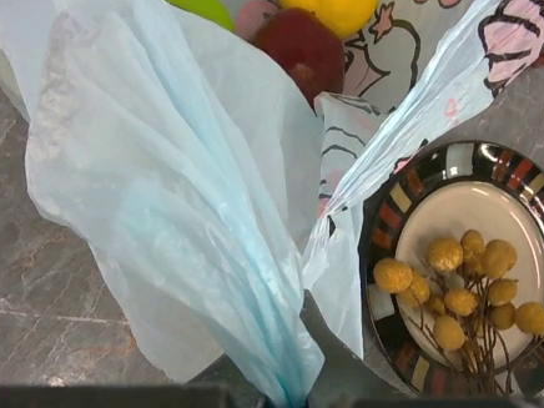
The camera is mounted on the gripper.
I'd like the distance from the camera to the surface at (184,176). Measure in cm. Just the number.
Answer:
10.9
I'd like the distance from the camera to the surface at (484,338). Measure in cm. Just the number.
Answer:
37.3
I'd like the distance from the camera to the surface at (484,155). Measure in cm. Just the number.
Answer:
40.3
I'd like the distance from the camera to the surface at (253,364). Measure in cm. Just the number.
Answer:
8.9
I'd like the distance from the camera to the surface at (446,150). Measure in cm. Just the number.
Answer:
39.1
